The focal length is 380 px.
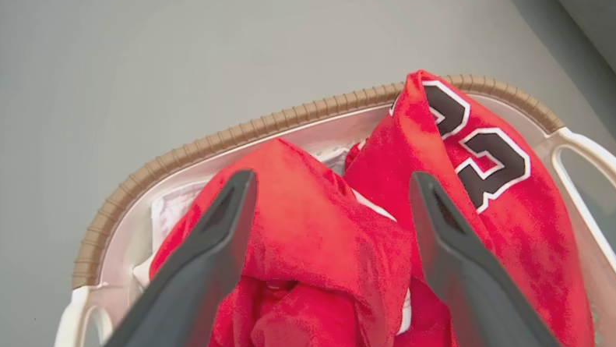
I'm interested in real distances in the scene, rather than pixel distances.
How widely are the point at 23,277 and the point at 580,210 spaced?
422mm

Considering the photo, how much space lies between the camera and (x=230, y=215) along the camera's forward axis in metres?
0.090

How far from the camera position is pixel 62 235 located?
333mm

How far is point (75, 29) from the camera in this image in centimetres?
40.6

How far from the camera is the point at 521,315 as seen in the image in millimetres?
64

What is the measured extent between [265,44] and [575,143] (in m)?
0.312

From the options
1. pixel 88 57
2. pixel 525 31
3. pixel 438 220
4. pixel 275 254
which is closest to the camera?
pixel 438 220

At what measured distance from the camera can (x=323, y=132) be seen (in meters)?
0.240

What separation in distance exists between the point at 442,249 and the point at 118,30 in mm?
437

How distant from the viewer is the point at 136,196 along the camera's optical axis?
0.663 ft

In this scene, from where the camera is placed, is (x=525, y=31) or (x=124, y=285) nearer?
(x=124, y=285)

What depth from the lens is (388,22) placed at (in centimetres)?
43.8

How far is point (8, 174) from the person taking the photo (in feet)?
1.140

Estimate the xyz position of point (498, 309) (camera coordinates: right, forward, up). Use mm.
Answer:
(34, 66, -24)

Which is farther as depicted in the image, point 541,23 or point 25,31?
point 541,23

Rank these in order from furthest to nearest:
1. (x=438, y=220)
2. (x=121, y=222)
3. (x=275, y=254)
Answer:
(x=121, y=222) → (x=275, y=254) → (x=438, y=220)

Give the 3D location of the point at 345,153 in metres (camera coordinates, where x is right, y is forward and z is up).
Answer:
(0.027, 0.262, 0.014)

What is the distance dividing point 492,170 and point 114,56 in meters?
0.377

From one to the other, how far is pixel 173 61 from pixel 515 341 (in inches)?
16.08

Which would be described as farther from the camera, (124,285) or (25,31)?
(25,31)

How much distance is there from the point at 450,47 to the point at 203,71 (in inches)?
11.05

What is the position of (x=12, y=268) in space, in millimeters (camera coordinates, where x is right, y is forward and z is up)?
(-247, 321, -80)

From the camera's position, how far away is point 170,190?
0.707 feet
